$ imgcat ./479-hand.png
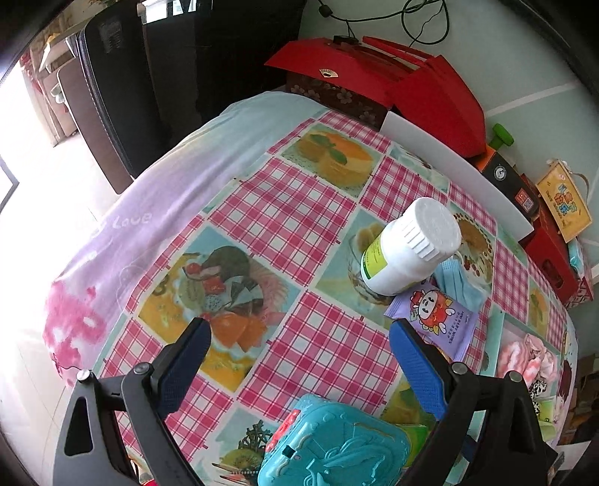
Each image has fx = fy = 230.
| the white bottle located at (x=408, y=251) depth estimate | 157 mm |
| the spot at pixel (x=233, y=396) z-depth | 166 mm |
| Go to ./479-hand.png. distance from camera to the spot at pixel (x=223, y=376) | 171 mm |
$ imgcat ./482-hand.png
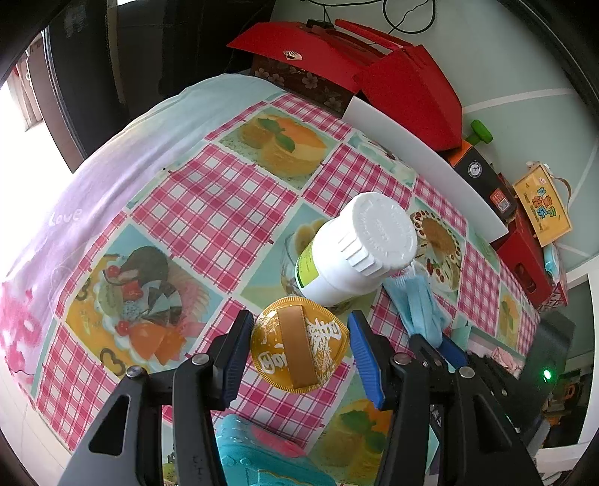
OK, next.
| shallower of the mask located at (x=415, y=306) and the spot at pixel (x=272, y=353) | the spot at pixel (x=272, y=353) |
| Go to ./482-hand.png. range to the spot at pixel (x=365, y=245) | 115 mm |
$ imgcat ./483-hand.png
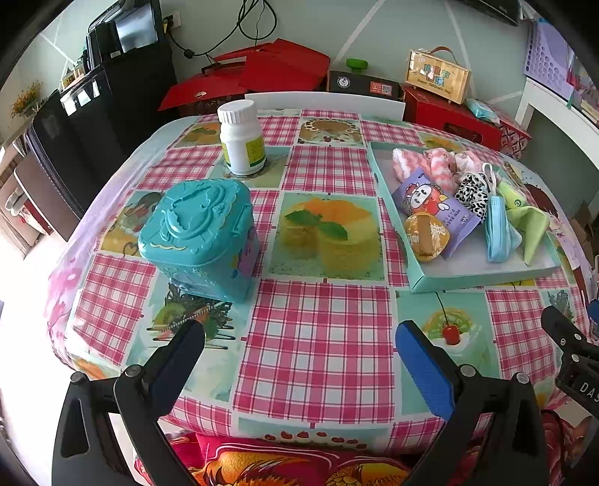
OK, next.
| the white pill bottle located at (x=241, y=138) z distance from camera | 257 mm |
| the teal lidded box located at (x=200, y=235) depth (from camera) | 136 mm |
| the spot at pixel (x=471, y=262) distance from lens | 210 mm |
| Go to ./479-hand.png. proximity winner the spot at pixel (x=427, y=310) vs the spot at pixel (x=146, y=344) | the spot at pixel (x=146, y=344) |
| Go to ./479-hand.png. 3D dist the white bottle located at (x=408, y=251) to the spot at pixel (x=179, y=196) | 238 mm |
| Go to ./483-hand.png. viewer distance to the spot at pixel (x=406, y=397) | 142 mm |
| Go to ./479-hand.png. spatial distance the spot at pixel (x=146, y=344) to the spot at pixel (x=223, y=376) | 79 mm |
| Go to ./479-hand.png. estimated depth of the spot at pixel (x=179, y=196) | 231 mm |
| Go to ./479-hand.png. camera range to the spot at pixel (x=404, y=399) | 181 mm |
